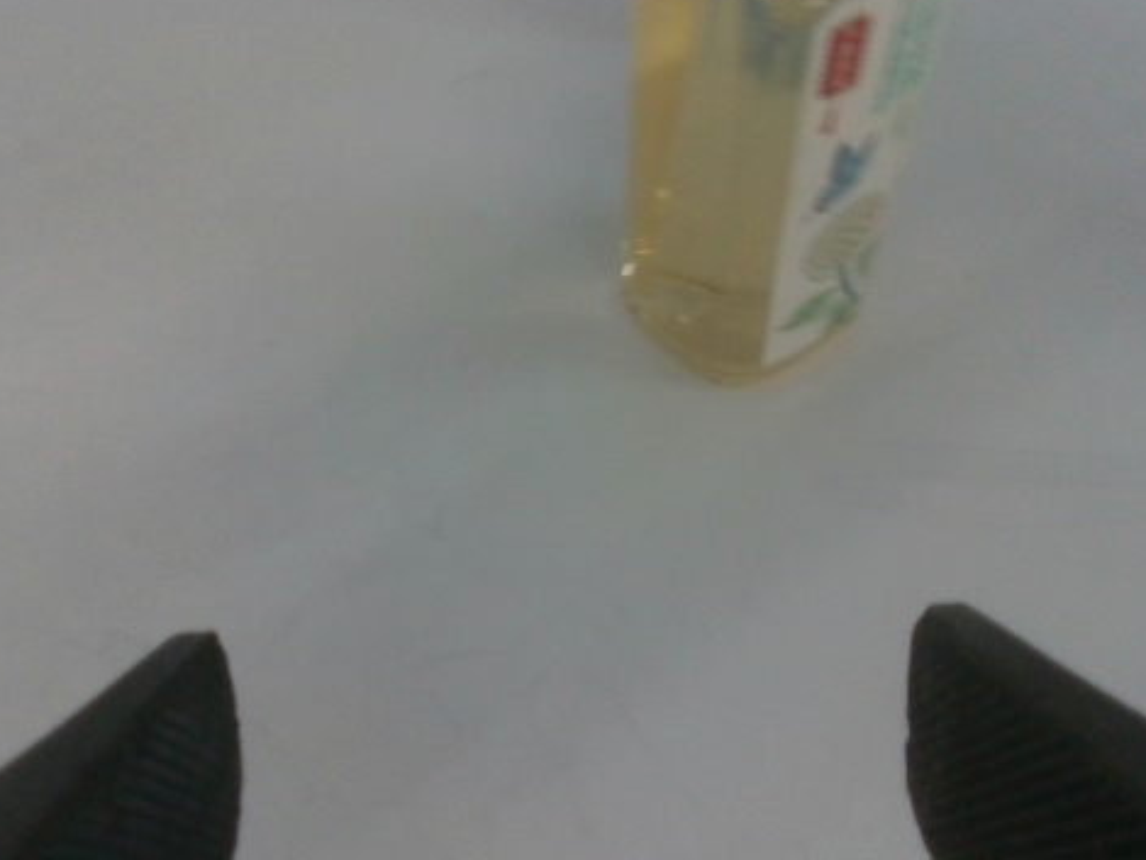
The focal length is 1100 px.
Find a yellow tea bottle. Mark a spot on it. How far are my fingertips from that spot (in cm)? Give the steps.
Where the fingertips would meet: at (582, 708), depth ≈ 11.9 cm
Yellow tea bottle: at (781, 66), depth ≈ 23.9 cm
Forward = object depth - fingertip depth = 23.9 - 11.9 = 12.0 cm
Right of the fingertips ≈ 4.7 cm
Down from the fingertips ≈ -10.8 cm
Distance = √(forward² + right² + down²) = √(12.0² + 4.7² + (-10.8)²) = 16.8 cm
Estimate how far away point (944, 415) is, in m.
0.31
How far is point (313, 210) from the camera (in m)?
0.38
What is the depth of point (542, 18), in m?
0.45
